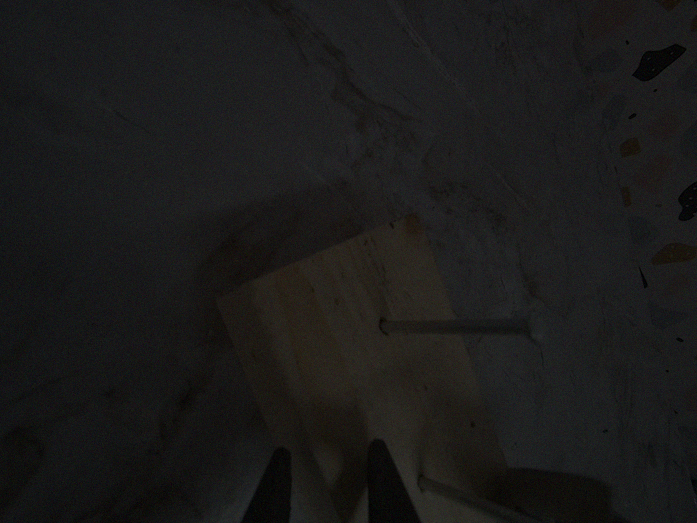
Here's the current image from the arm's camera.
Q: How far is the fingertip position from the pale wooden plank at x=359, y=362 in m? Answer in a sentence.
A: Distance from the claw tips to the pale wooden plank at x=359, y=362 is estimated at 0.031 m.
